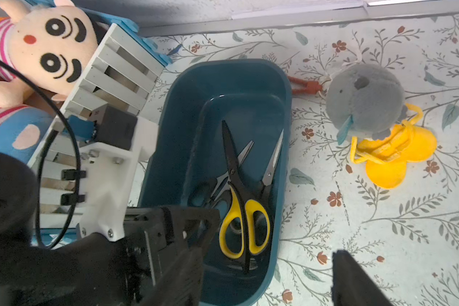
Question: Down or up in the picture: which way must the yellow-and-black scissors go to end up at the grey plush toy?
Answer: Up.

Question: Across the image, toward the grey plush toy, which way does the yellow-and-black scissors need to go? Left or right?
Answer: Right.

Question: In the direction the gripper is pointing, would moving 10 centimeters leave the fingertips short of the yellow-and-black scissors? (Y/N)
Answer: Y.

